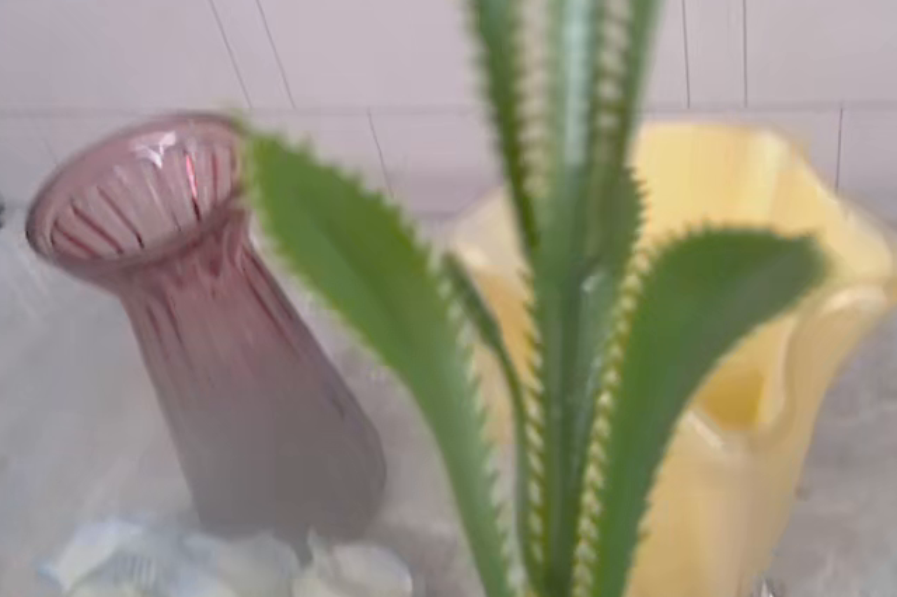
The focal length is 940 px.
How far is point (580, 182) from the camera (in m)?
0.091
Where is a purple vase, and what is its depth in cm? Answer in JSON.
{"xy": [136, 216], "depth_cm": 43.5}
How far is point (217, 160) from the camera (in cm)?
44.8
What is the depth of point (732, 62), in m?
0.605
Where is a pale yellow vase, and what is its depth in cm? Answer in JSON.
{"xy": [725, 175], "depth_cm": 34.5}
